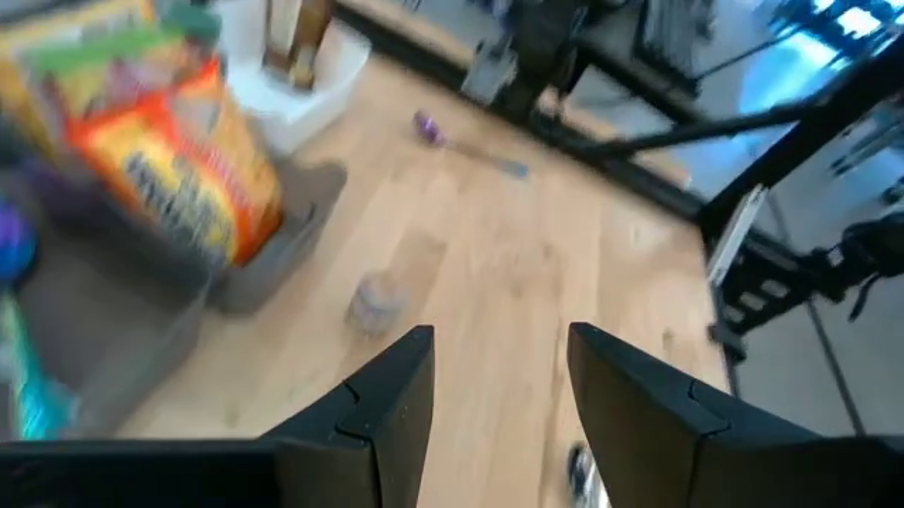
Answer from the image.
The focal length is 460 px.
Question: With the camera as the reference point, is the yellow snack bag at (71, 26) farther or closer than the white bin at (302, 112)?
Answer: closer

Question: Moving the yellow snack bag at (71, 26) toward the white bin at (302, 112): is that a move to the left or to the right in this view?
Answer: right

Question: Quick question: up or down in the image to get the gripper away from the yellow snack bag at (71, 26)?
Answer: down

